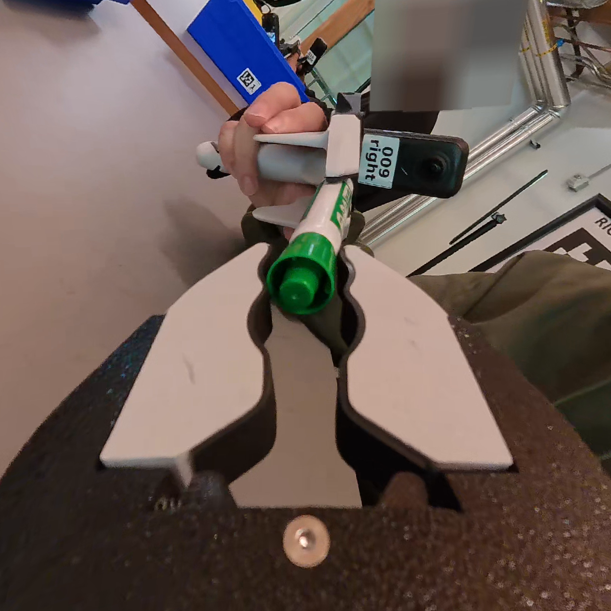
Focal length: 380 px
Q1. How far off is point <414, 324> from whoever took this picture? Answer in a sentence.
A1. The z-distance from the camera to point <414, 324> is 91 millimetres.

Q2. point <250, 385> vs point <531, 173>, which is further away
Answer in a sentence.
A2. Of the pair point <250, 385> and point <531, 173>, the one farther out is point <531, 173>.

Q3. How far apart are point <281, 230> and point <531, 173> in real space, point to point? Answer in a sentence.
A3. The estimated distance from point <531, 173> to point <281, 230> is 3982 millimetres.

Q4. ok so point <281, 230> and point <146, 439>, which one is further away from the camera in this shot
Answer in a sentence.
A4. In this photo, of point <281, 230> and point <146, 439>, the more distant one is point <281, 230>.

Q5. Work out how far point <281, 303> is from the camera's viewpoint. Answer in a sentence.
A5. The camera sees point <281, 303> at a depth of 116 millimetres.

Q6. 180 millimetres — is point <446, 390> closer than that to the camera?
A6. yes

